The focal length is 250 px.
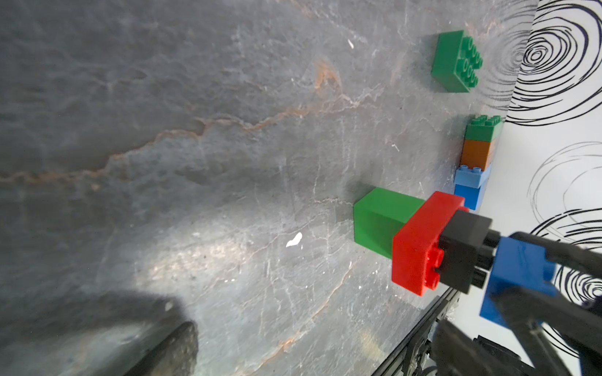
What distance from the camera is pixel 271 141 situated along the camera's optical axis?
0.111 meters

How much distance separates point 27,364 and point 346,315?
0.181m

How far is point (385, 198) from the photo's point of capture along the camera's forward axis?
17.2 centimetres

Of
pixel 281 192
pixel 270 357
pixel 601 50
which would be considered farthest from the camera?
pixel 601 50

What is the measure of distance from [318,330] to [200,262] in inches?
4.47

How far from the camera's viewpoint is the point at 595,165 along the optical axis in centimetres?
48.8

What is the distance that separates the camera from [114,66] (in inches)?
2.76

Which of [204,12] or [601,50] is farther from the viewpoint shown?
[601,50]

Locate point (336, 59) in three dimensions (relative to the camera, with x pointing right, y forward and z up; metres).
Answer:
(0.019, 0.128, 0.063)

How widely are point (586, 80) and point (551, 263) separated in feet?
2.187

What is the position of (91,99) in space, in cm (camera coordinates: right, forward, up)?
(-5.5, 6.8, 2.2)

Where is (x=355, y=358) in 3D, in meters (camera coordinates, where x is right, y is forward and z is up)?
(0.055, 0.238, -0.159)

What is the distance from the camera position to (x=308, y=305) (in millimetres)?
160

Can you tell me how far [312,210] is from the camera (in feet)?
0.464

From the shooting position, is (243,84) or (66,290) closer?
(66,290)

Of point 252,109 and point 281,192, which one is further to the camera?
point 281,192

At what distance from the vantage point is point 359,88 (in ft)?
0.480

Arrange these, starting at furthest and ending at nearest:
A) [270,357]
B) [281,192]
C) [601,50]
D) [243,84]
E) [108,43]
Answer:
[601,50]
[270,357]
[281,192]
[243,84]
[108,43]

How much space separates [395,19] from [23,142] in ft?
0.601

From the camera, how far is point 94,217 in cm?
7.4

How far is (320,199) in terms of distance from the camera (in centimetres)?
14.4

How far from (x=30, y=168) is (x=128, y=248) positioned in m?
0.031

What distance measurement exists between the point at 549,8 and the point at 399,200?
73.8 cm
